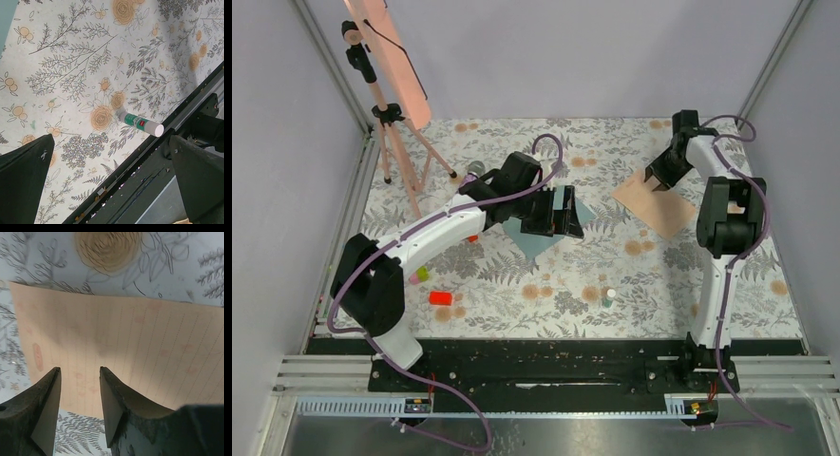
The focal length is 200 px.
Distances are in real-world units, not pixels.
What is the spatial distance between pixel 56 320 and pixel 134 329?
0.203ft

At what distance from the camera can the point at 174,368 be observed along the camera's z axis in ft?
0.542

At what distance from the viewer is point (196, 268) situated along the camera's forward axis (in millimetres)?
122

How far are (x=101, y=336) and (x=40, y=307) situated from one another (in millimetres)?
53

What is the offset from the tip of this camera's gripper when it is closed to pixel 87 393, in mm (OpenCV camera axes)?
(-1, 30, 55)

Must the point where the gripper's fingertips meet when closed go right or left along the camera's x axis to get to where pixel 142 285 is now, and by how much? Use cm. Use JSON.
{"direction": "right", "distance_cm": 4.2}

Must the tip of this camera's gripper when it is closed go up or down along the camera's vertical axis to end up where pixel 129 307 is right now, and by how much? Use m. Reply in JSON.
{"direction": "up", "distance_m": 0.045}

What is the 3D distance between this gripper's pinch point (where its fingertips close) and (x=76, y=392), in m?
0.066

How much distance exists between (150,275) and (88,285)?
40 mm

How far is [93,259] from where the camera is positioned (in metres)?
0.127

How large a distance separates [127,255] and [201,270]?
0.042 m

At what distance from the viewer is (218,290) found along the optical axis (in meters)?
0.127

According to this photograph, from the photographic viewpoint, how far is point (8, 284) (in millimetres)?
147

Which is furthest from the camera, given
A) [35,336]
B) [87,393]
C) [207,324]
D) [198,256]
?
[87,393]

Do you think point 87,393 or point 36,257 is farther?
point 87,393

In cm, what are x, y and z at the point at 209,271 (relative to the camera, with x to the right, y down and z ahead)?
(5.3, -4.0, 12.1)

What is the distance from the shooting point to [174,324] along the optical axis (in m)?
0.144

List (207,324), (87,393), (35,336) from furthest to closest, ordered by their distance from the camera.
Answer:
1. (87,393)
2. (35,336)
3. (207,324)

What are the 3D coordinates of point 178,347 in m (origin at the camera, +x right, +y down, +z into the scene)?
(0.047, 0.003, 0.153)

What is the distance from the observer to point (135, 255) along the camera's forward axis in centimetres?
12.2

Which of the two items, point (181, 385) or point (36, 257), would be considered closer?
point (36, 257)

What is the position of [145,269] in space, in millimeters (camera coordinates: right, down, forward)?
(20, -45, 126)

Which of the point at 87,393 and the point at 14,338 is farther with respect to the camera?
the point at 87,393

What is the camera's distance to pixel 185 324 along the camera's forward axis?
14.3 centimetres

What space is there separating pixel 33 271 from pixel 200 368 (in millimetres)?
142

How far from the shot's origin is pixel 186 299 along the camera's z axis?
0.132m
